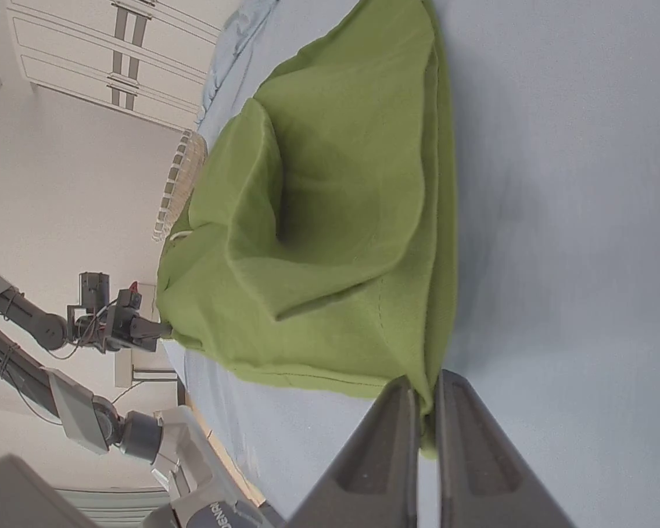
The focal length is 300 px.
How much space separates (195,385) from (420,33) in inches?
20.30

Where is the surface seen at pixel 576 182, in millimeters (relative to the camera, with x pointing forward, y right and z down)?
(69, 74, -24)

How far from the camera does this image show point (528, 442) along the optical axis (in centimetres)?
7.5

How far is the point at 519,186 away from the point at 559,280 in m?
0.035

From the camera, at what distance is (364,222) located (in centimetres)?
13.7

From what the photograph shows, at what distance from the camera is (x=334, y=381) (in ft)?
0.463

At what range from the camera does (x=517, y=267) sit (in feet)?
0.278

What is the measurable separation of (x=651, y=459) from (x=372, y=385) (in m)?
0.102

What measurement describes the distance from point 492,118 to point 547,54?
3.5 centimetres

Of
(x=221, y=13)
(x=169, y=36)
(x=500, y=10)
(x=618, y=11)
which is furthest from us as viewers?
(x=169, y=36)

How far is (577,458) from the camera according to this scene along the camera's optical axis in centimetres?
6.1

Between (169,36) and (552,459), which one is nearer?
(552,459)

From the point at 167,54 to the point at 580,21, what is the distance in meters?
2.094

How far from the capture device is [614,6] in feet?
0.166

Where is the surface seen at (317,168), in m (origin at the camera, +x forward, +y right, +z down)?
(0.173, -0.009, -0.055)

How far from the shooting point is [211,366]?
1.250 feet

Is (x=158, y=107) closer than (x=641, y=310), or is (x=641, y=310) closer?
(x=641, y=310)

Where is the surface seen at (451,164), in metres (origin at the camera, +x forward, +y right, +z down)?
(0.103, 0.045, -0.038)

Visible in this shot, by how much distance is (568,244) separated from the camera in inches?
2.78

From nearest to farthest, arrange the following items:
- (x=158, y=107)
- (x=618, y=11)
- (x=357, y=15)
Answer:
(x=618, y=11) < (x=357, y=15) < (x=158, y=107)

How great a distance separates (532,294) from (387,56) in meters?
0.142

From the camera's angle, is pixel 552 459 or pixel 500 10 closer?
pixel 552 459

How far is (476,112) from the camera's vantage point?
0.102 metres
